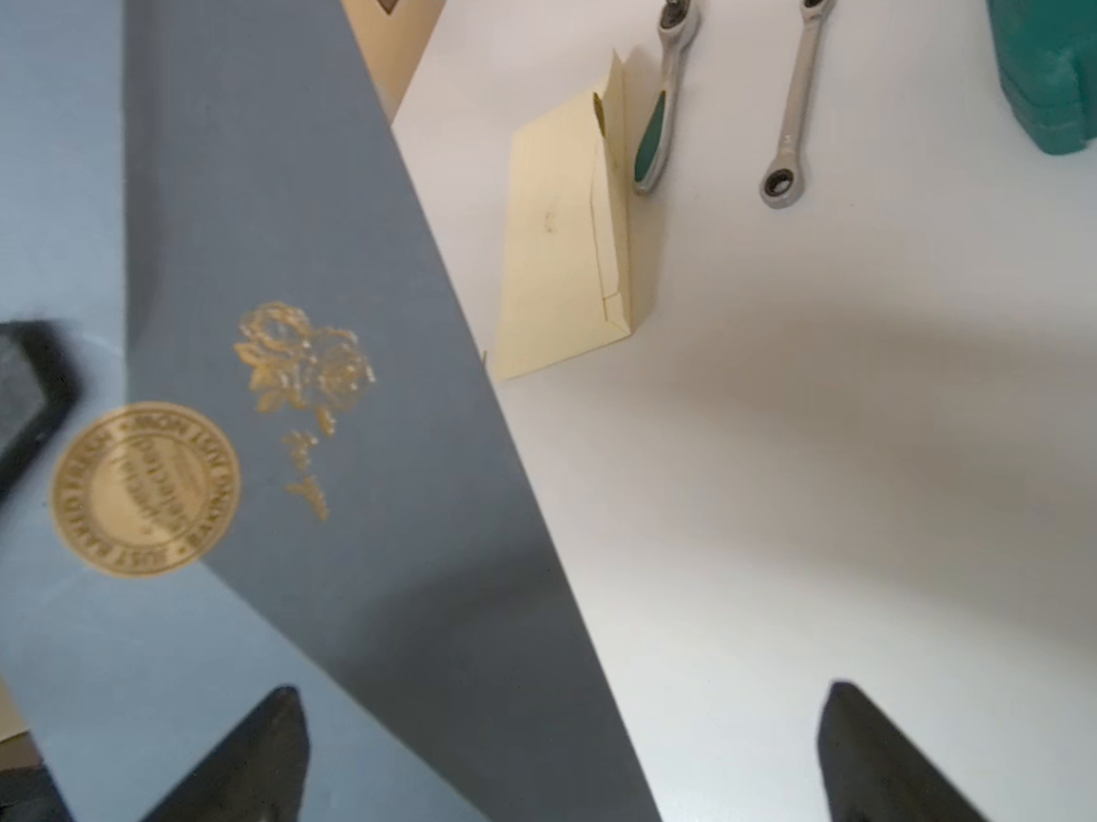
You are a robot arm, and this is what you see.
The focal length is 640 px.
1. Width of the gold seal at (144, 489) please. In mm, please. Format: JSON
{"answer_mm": 30}
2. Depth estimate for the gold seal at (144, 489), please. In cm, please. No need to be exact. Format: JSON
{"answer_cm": 11}
